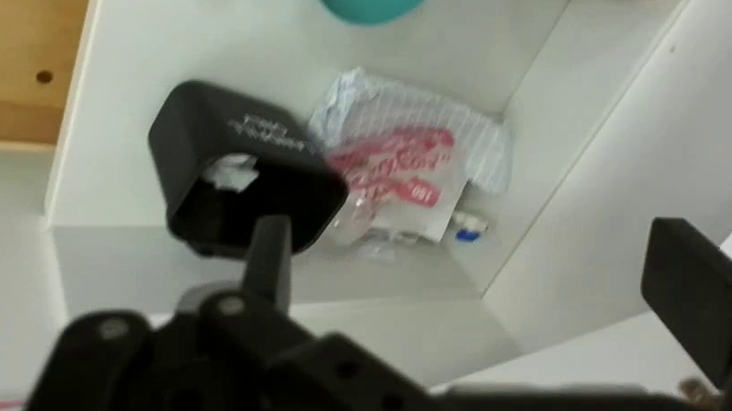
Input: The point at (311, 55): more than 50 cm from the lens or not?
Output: yes
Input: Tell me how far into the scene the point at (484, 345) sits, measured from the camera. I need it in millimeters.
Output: 993 mm
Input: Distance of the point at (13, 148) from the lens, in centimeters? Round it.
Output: 80 cm
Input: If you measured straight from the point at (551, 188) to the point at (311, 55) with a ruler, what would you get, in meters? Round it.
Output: 0.41 m
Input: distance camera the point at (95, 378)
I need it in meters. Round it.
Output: 0.10 m
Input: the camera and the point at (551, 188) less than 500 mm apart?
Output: no
